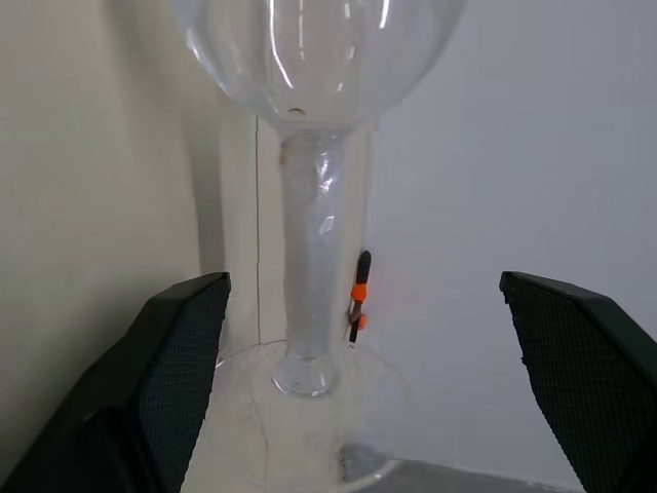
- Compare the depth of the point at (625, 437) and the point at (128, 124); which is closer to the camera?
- The point at (625, 437) is closer to the camera.
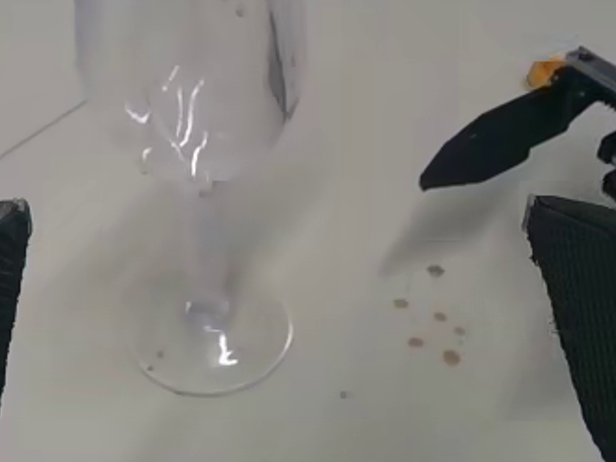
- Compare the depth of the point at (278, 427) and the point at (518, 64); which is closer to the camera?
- The point at (278, 427) is closer to the camera.
